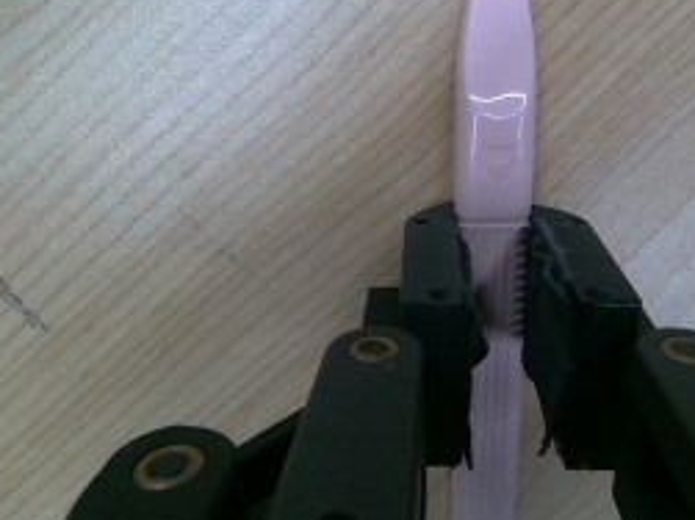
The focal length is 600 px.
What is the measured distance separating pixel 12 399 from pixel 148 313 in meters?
0.03

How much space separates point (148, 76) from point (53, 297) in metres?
0.04

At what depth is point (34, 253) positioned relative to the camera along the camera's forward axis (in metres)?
0.11

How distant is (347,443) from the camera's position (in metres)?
0.06

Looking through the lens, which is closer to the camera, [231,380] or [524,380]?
[524,380]

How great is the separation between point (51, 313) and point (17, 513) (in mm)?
45

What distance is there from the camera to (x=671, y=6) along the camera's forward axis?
3.51 inches

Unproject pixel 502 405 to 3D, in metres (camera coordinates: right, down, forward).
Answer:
(0.025, 0.023, 0.095)

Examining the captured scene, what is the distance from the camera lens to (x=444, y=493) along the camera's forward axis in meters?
0.10

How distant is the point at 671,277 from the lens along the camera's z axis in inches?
4.04

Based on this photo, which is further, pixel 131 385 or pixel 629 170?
pixel 131 385

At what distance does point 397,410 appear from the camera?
0.06m

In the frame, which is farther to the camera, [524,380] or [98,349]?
[98,349]

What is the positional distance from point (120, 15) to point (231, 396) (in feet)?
0.23

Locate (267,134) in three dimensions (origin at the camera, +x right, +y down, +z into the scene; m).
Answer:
(-0.013, -0.021, 0.102)

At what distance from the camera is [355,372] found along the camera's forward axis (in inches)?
2.71

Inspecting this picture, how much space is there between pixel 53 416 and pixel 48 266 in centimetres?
3.0

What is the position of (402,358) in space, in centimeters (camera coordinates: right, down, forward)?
(0.7, 1.1, 7.0)

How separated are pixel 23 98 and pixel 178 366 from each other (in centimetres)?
5.2

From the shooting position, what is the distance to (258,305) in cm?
11.2

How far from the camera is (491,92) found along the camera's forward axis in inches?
3.22
